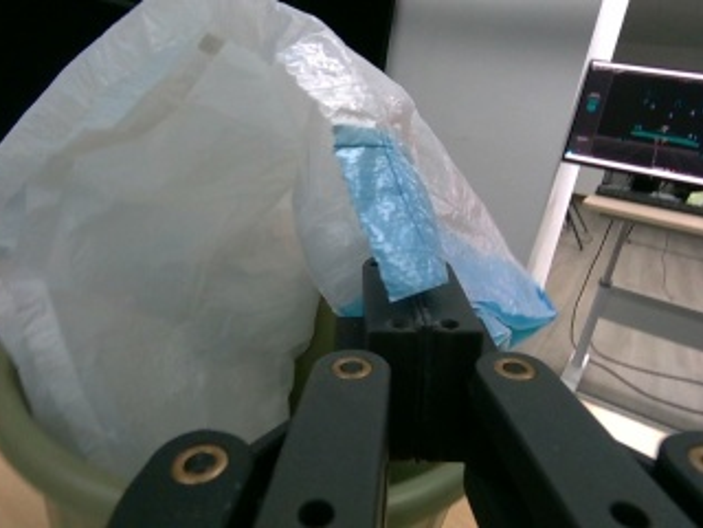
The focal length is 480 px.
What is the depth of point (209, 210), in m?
0.169
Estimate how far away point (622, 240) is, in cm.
176.6
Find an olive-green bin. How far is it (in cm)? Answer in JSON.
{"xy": [80, 489], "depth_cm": 12.9}
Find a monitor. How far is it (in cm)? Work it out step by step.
Position in the image: (684, 126)
Endpoints: (673, 179), (685, 74)
Size in the image = sqrt((685 - 673)**2 + (179 - 74)**2) = 106 px
Actual size ~ 34.1 cm
Distance from the camera = focal length * actual size / size in the image = 480 * 34.1 / 106 = 154.4 cm
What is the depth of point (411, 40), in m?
1.841
